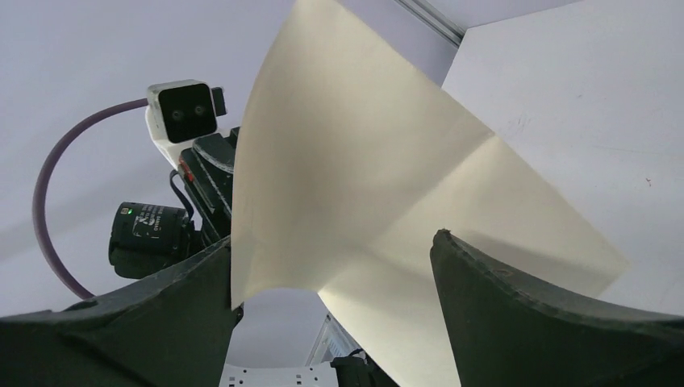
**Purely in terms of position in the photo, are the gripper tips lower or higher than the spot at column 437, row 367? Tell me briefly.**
In the photo, the gripper tips appear higher than the spot at column 437, row 367.

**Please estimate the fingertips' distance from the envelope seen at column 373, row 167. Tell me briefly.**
The envelope seen at column 373, row 167 lies roughly 1.3 in from the fingertips.

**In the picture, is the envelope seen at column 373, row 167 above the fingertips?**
Yes.

